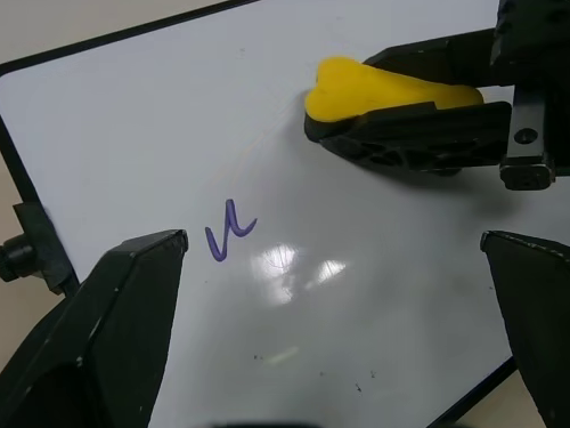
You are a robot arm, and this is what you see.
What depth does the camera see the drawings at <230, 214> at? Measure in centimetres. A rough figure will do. 16 cm
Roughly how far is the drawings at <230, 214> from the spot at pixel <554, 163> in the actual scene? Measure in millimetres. 108 mm
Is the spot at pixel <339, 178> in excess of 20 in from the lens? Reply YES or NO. NO
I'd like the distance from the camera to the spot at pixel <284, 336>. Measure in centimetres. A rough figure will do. 15 cm
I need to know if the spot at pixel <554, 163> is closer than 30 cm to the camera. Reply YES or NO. YES
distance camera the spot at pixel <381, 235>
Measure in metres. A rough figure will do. 0.17 m
